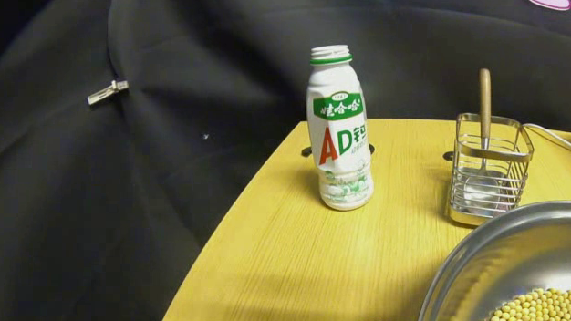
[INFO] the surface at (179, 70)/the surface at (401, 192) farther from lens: surface at (179, 70)
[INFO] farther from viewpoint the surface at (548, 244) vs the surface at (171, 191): surface at (171, 191)
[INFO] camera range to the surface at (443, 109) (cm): 58.8
